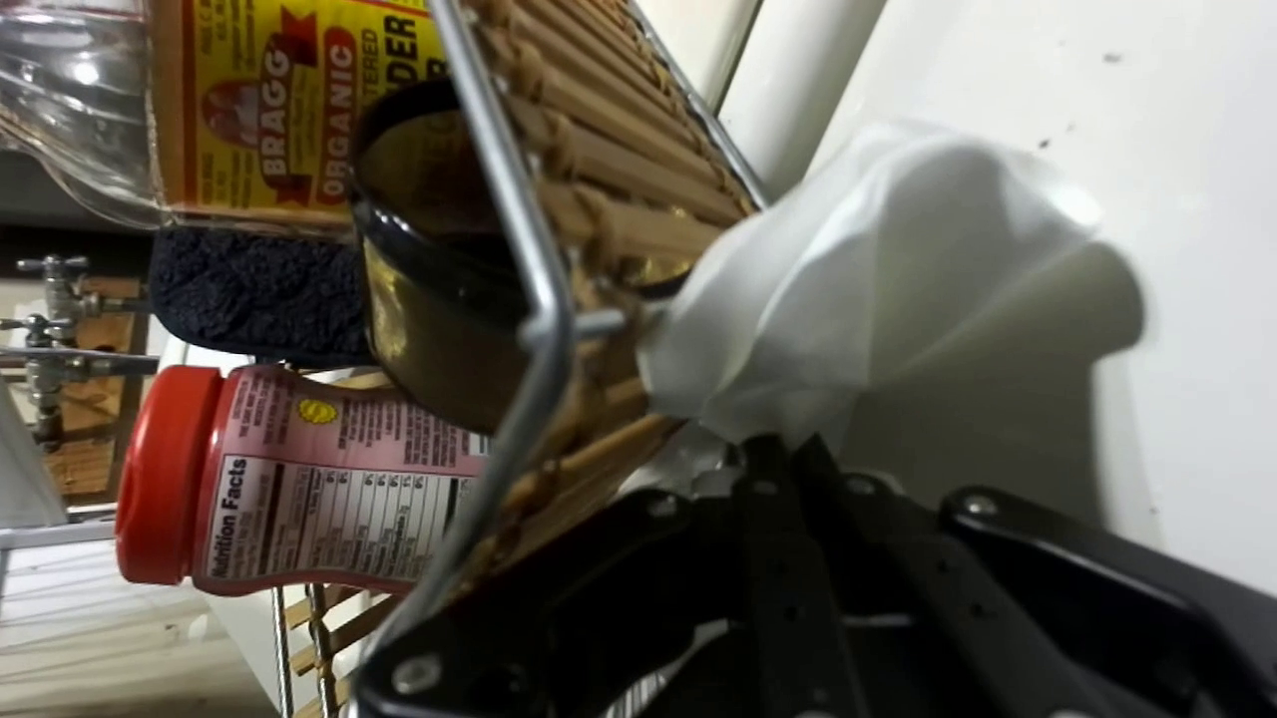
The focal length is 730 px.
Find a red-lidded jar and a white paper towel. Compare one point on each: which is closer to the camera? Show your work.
Red-lidded jar: pixel (294, 482), depth: about 20.5 cm
White paper towel: pixel (835, 285), depth: about 12.6 cm
Compare the depths: 12.6 < 20.5
Closer to the camera: white paper towel
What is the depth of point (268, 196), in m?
0.196
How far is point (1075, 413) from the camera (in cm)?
13.1
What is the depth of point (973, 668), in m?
0.079
